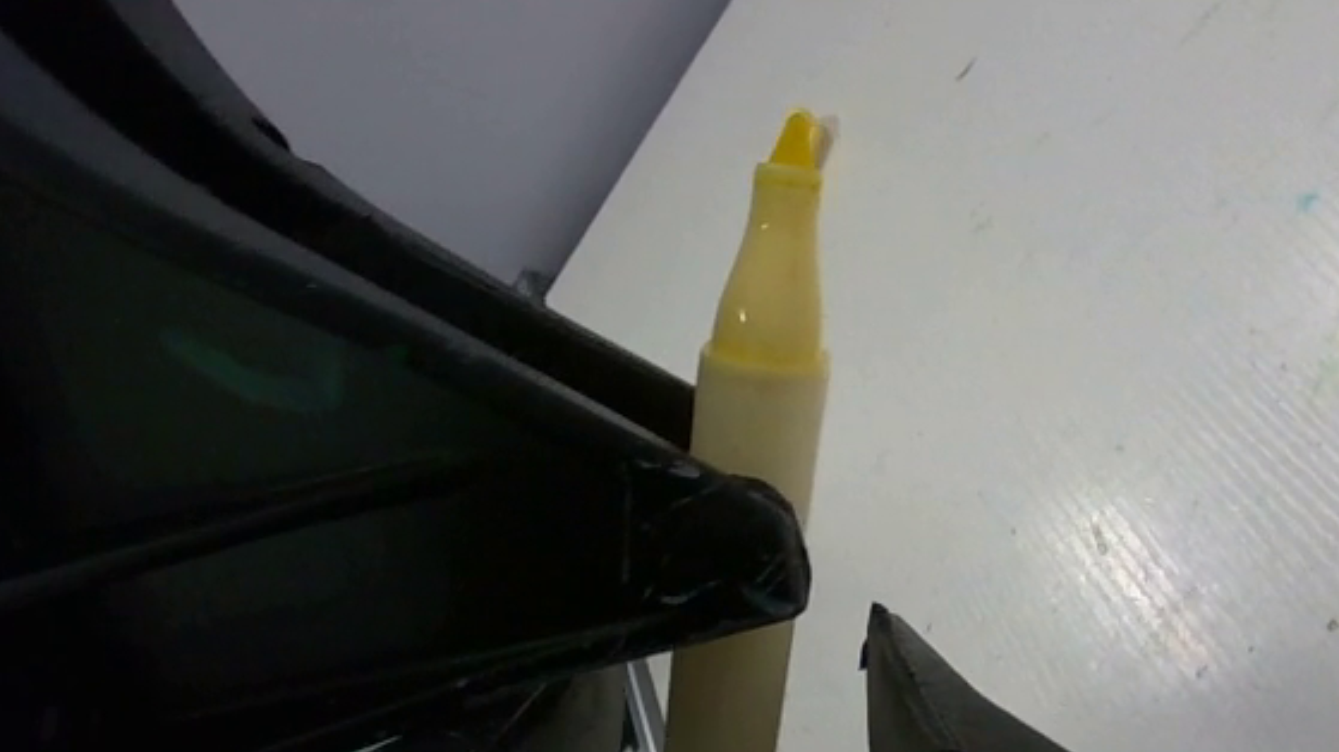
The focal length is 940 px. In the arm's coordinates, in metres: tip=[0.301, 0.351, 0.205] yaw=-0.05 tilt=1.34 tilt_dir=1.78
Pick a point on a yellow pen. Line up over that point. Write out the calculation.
Yellow pen: pixel (760, 398)
Where the gripper would land: (1252, 731)
Error right in the image ≈ 0.045 m (measured in the arm's xy plane; from this camera angle, the point appears left of the landing spot)
Error up in the image ≈ 0.011 m
Image right, in the arm's axes = (cos(yaw), sin(yaw)) = (cos(-0.05), sin(-0.05)) = (0.999, -0.050)
Image up, in the arm's axes = (-sin(yaw), cos(yaw)) = (0.050, 0.999)
Move = error right × image right + error up × image up = 0.045 × (0.999, -0.050) + 0.011 × (0.050, 0.999) = (0.046, 0.009) m
Goal = tip + move = (0.301, 0.351) + (0.046, 0.009) = (0.347, 0.360) m
Length of the move = √(0.046² + 0.009²) = 0.047 m
Already lined up (within 0.02 m)? 0.047 ≥ 0.02, so no
